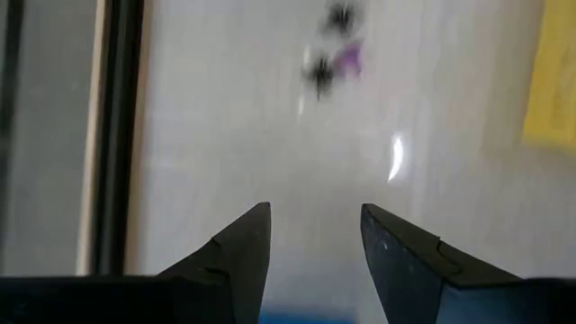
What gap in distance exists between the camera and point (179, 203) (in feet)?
0.766

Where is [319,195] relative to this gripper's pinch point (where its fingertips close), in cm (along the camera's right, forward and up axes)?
(1.2, 11.3, -0.5)

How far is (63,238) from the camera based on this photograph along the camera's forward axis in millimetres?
244

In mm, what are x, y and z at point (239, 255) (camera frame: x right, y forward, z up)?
(-12, 66, -21)

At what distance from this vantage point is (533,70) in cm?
20.3

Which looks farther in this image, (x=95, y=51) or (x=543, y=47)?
(x=95, y=51)

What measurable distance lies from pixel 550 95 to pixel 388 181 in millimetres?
123

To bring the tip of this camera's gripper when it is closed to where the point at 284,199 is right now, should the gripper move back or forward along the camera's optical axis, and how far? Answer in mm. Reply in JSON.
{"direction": "forward", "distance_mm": 116}

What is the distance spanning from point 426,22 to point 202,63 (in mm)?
175

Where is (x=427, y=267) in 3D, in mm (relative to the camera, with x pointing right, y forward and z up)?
(30, 64, -23)

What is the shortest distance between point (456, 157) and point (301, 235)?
0.129m

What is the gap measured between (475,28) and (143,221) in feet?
0.975

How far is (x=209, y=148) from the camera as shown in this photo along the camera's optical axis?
0.231m

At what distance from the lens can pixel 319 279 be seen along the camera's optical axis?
22.3cm

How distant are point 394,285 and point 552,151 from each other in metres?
0.209

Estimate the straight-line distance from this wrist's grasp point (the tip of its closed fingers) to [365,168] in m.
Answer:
0.121

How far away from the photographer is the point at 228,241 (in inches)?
2.88

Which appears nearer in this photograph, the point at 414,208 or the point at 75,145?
the point at 414,208

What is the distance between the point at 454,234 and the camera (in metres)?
0.213

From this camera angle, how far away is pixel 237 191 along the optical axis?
0.229m

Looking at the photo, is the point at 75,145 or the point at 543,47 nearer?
the point at 543,47

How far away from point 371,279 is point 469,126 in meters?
0.135

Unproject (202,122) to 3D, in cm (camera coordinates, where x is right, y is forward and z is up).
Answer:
(-7.0, 23.2, 3.3)

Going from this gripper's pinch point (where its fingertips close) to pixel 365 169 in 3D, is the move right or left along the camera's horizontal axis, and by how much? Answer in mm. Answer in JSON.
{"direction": "right", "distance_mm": 47}

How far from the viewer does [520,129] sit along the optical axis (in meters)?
0.210
